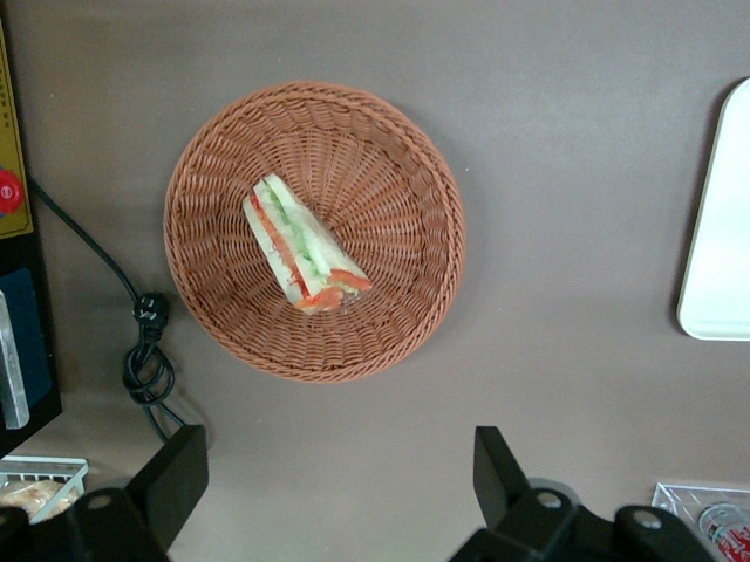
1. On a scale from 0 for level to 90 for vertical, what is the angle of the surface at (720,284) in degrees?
about 1°
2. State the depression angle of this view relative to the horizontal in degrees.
about 74°
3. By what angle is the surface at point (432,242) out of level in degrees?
about 57°
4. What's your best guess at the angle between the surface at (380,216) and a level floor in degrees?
about 1°
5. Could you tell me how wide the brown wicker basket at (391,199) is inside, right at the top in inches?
about 11 inches
